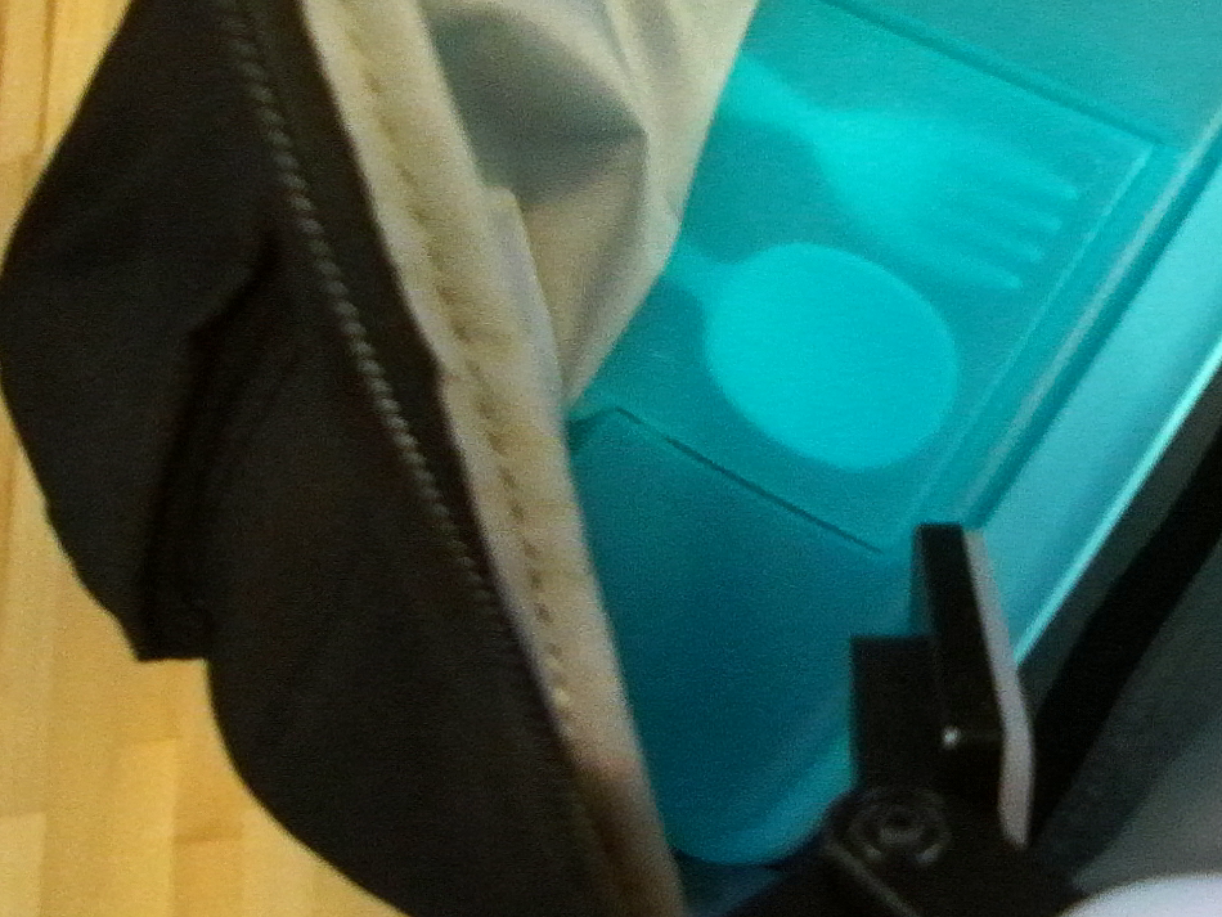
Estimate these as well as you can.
- the lunch box near <706, 588>–the long strip near <1212, 331> distance: 9.2 cm
- the spoon near <831, 360> width across: 3.5 cm
- the fork near <926, 203> depth from viewpoint: 23.1 cm
